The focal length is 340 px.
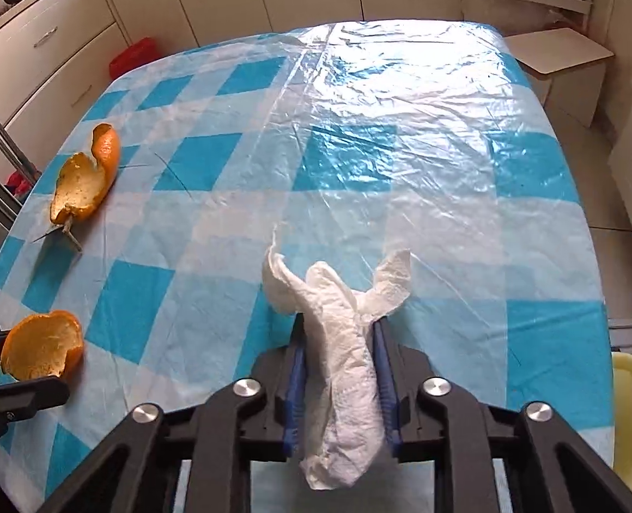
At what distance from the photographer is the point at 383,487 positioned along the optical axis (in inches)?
3.93

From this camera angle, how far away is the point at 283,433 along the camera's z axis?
0.069m

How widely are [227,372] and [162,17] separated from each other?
1.580m

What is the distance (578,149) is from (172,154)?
920 mm

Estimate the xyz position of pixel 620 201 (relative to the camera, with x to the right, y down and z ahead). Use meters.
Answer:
(0.724, -0.124, 0.545)

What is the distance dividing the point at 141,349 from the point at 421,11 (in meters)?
1.269

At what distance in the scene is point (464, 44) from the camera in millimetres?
235

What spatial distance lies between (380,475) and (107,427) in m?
0.136

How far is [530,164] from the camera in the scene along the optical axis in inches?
6.15

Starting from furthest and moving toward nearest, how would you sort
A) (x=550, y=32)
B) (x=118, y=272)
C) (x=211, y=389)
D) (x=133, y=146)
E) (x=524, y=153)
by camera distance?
(x=550, y=32)
(x=133, y=146)
(x=118, y=272)
(x=524, y=153)
(x=211, y=389)

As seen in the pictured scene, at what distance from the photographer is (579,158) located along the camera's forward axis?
2.077 ft

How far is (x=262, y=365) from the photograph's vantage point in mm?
95

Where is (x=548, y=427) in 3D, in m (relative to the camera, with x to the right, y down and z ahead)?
(0.051, 0.040, 0.055)

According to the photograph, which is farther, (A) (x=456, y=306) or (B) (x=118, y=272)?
(B) (x=118, y=272)

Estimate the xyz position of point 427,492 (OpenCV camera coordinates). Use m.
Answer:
(0.038, 0.086, 0.094)

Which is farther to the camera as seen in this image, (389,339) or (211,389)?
(211,389)

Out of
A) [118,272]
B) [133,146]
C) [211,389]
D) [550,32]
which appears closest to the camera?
[211,389]

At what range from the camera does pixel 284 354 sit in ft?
0.322

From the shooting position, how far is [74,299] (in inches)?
7.24

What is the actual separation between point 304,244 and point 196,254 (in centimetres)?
6.2

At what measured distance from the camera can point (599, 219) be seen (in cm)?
54.6

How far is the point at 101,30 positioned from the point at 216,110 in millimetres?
1487

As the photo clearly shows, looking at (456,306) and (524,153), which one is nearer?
(456,306)
